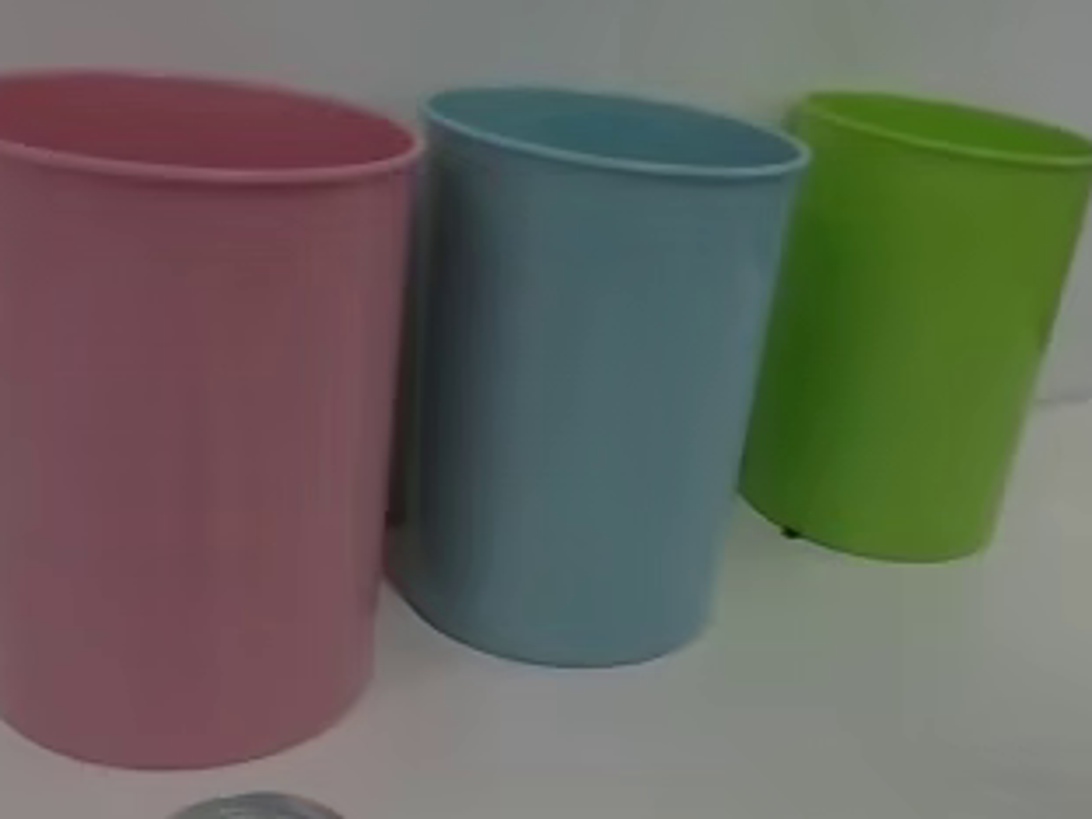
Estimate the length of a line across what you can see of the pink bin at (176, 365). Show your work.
True size ≈ 26.3 cm
Edges: (124, 765), (177, 77)
Apparent size = √((177 − 124)² + (765 − 77)²) = 690 px
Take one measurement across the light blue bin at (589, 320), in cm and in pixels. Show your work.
True size ≈ 26.6 cm
Edges: (561, 664), (617, 100)
Apparent size = √((617 − 561)² + (664 − 100)²) = 567 px
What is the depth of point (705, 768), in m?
0.551
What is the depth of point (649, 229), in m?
0.519
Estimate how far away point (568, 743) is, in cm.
55.4
